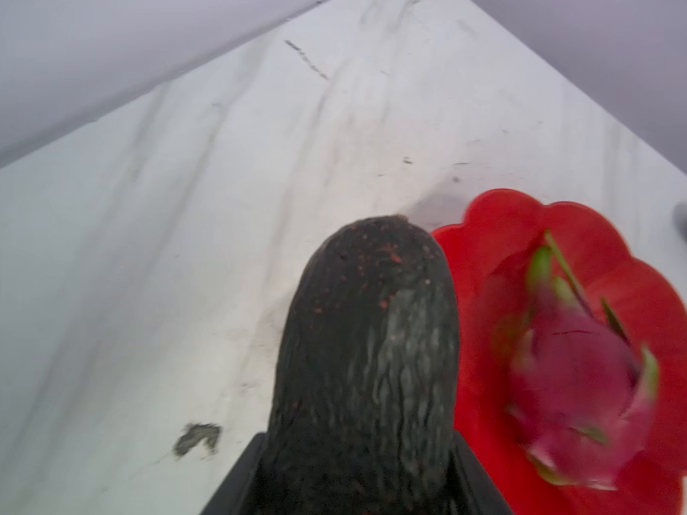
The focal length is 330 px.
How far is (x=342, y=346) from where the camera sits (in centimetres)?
7.2

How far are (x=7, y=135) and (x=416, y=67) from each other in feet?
1.376

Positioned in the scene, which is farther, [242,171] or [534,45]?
[534,45]

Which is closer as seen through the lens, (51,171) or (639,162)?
(51,171)

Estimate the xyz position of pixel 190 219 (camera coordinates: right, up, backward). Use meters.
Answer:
(-0.136, 0.031, -0.304)

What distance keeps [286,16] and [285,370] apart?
466mm

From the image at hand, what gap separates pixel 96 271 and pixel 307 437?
11.07 inches

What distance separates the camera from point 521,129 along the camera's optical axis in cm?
40.4

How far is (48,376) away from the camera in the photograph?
24.4 centimetres

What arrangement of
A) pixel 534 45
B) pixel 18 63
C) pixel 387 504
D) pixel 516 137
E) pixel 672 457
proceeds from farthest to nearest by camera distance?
pixel 534 45 > pixel 516 137 > pixel 18 63 > pixel 672 457 > pixel 387 504

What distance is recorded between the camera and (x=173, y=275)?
28.2cm

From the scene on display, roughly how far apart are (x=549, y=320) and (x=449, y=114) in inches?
10.01

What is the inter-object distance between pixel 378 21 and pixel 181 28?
0.242 metres

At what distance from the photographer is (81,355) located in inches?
9.91

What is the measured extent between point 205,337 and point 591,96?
0.629 m

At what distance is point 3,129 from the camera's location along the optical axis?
30.0 centimetres

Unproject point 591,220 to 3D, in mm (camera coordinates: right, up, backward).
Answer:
(230, 32, -296)

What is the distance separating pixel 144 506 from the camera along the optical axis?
22.0 cm

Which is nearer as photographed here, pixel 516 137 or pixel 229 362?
pixel 229 362

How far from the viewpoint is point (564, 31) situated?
49.2cm

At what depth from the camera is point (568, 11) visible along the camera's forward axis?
476 mm

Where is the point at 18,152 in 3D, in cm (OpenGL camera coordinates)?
(-29.3, 8.8, -31.7)

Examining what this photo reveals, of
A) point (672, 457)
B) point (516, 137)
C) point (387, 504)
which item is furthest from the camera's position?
point (516, 137)
